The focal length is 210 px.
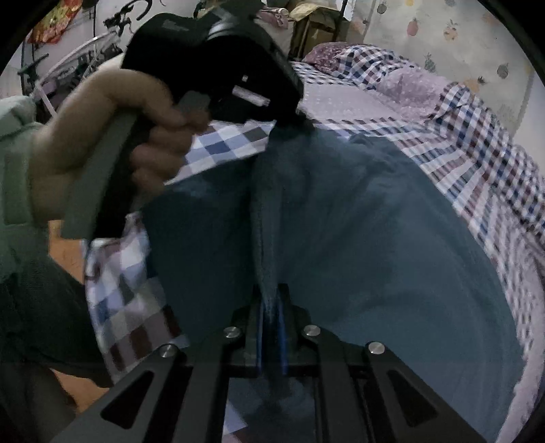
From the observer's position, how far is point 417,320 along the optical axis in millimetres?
137

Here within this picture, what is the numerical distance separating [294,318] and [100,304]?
18.3 centimetres

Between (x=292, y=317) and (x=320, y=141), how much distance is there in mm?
177

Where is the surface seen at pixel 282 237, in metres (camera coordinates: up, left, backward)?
(-0.001, -0.010, -0.152)

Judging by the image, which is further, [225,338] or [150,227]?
[150,227]

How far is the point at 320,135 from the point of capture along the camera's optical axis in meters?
0.206

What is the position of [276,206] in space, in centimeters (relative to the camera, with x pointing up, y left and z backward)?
(2.1, -0.5, -14.5)

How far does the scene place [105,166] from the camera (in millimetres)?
79

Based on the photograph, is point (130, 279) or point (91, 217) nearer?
point (91, 217)

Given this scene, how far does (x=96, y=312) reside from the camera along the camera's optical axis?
140 mm

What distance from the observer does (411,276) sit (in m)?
0.157

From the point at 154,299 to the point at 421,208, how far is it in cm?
28.8

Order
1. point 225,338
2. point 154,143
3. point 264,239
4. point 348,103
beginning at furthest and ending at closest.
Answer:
1. point 348,103
2. point 264,239
3. point 154,143
4. point 225,338

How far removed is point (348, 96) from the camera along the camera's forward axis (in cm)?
48.1

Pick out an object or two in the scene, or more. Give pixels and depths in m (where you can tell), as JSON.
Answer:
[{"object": "checked bed cover", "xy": [477, 153]}, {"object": "bicycle", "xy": [68, 68]}, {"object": "teal garment", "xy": [374, 238], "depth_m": 0.168}]

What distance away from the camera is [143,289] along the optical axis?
0.456 ft

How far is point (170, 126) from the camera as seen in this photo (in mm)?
98

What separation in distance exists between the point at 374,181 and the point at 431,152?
366 millimetres
